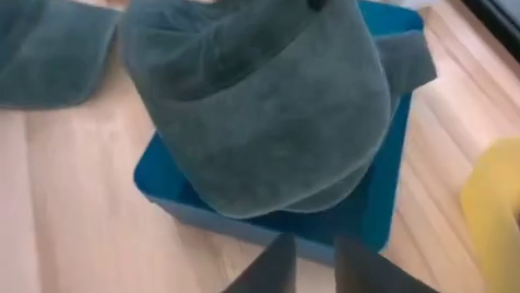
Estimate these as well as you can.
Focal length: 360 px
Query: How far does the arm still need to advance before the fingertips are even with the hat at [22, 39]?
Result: approx. 277 mm
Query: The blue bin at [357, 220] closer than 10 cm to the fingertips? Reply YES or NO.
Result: NO
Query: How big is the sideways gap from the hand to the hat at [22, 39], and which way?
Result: left by 267 mm
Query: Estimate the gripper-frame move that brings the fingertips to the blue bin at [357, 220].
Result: right by 53 mm; down by 78 mm; forward by 183 mm
